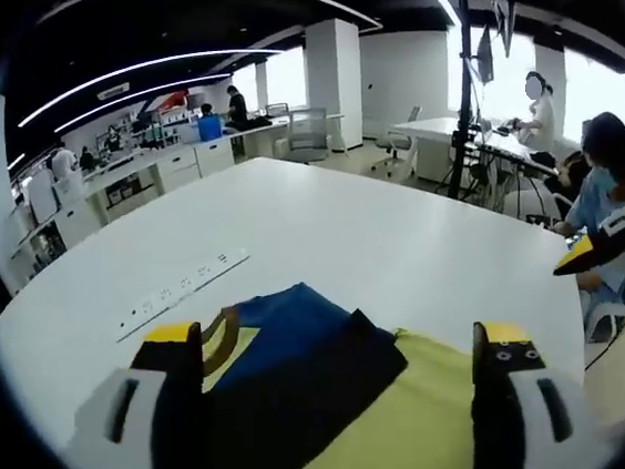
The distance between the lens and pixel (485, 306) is 24 cm.
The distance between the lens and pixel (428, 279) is 31 cm.
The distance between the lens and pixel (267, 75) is 512 cm.
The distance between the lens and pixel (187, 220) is 55 cm.
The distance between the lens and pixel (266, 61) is 494 cm.
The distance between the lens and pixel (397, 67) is 352 cm.
